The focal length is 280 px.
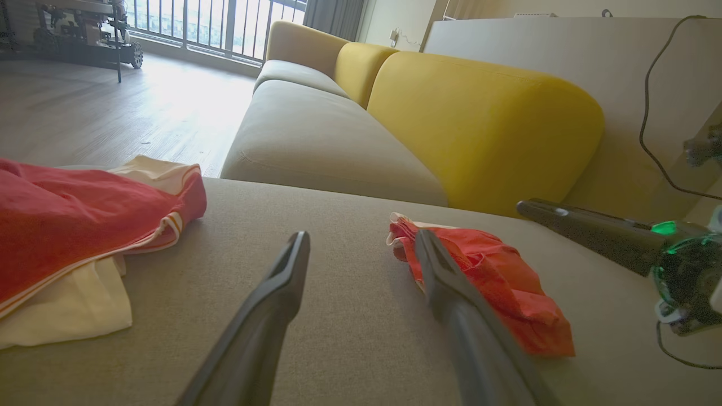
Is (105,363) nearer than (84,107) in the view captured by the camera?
Yes

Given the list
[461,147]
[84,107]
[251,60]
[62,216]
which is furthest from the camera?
[251,60]

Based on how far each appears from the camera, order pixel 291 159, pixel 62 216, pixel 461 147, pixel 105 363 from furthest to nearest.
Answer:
pixel 461 147 → pixel 291 159 → pixel 62 216 → pixel 105 363

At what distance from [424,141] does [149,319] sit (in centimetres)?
86.3

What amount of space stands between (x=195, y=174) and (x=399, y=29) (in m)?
2.115

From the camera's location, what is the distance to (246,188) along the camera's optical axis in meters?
0.382

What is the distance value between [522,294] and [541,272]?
18.9 cm

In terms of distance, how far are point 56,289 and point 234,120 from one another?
5.695ft

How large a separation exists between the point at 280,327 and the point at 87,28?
9.600ft

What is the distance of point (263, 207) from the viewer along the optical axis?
0.348 m

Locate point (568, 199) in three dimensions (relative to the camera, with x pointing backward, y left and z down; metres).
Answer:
(-0.751, -0.581, 0.016)

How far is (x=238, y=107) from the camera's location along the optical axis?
6.469ft

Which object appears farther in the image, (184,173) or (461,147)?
(461,147)

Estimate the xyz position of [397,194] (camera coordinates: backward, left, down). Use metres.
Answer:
(-0.692, -0.097, 0.002)

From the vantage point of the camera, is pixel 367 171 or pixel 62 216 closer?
pixel 62 216

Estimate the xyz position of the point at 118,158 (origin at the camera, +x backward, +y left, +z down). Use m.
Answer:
(-1.024, 0.915, -0.135)

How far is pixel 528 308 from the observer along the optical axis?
8.96 inches

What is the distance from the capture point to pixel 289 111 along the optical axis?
894 mm

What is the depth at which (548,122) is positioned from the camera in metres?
0.634

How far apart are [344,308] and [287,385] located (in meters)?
0.077

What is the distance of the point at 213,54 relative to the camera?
295.7 cm

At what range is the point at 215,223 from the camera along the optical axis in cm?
29.6

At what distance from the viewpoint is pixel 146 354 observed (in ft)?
0.566
